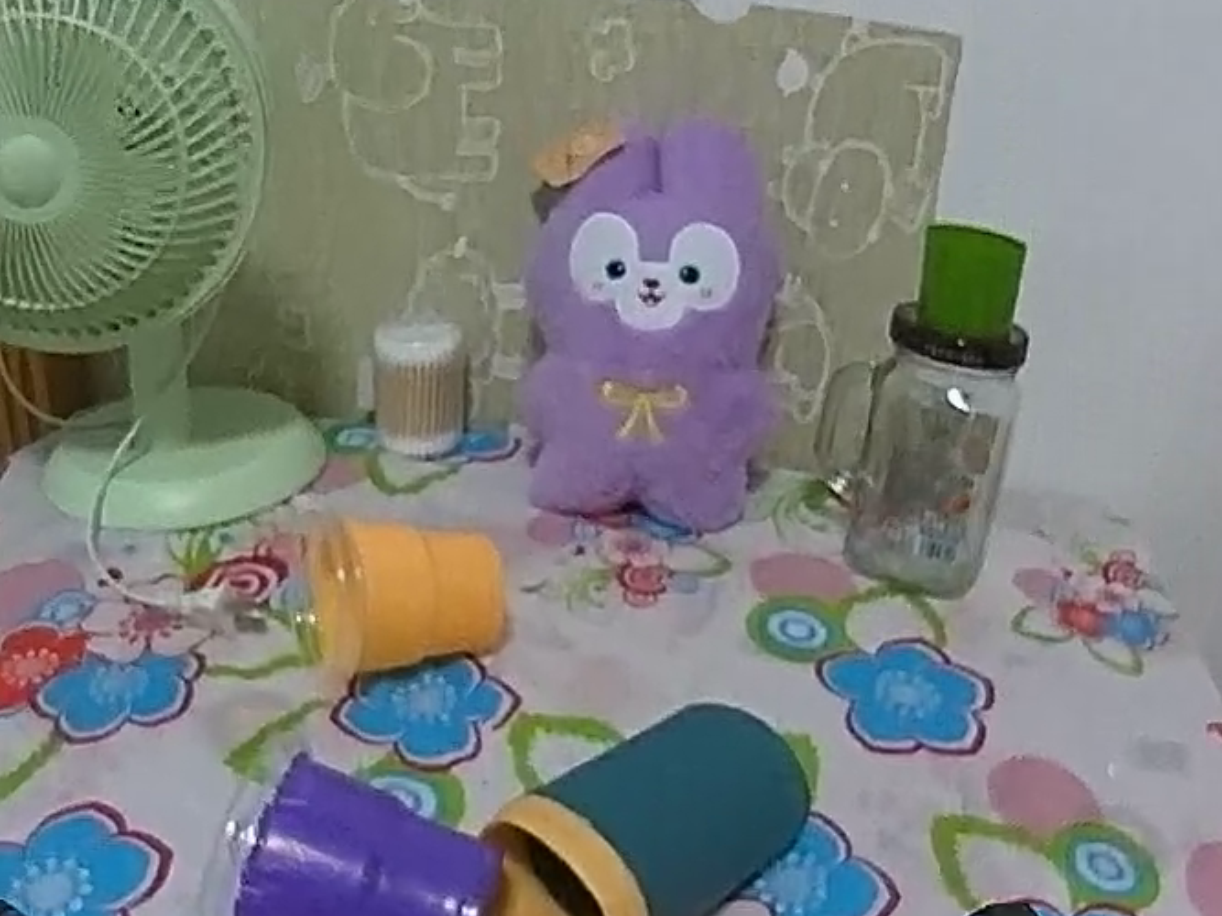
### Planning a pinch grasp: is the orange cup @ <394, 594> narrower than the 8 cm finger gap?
yes

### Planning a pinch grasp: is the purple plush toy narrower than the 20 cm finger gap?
yes

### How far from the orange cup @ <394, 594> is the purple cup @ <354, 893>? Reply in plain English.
About 16.7 cm.

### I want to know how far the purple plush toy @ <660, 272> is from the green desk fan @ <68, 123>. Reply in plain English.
It's about 31.1 cm.

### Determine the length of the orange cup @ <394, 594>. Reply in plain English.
It comes to about 9.0 cm.

